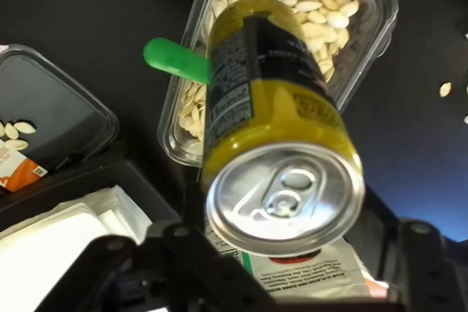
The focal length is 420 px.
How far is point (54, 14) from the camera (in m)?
0.344
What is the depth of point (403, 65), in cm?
39.2
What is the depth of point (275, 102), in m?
0.140
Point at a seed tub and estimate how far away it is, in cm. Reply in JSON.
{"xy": [368, 42], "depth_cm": 30.7}
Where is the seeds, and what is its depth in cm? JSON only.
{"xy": [329, 15], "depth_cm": 31.3}
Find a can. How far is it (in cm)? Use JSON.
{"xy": [283, 102], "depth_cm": 14.0}
